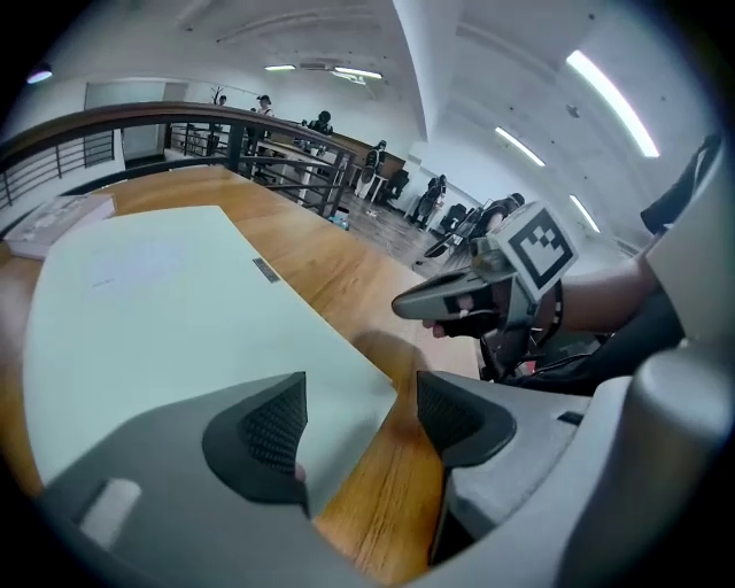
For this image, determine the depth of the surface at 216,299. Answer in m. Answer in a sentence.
Looking through the camera, the surface at 216,299 is about 0.158 m away.
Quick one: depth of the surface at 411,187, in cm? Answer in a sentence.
The surface at 411,187 has a depth from the camera of 471.6 cm.
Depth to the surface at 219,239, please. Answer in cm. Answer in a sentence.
The surface at 219,239 lies at roughly 22.0 cm from the camera.
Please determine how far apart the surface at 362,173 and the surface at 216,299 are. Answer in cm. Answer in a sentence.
In the real scene, the surface at 362,173 and the surface at 216,299 are separated by 524.7 cm, point to point.
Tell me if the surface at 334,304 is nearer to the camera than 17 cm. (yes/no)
no
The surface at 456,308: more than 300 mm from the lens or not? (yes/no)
no
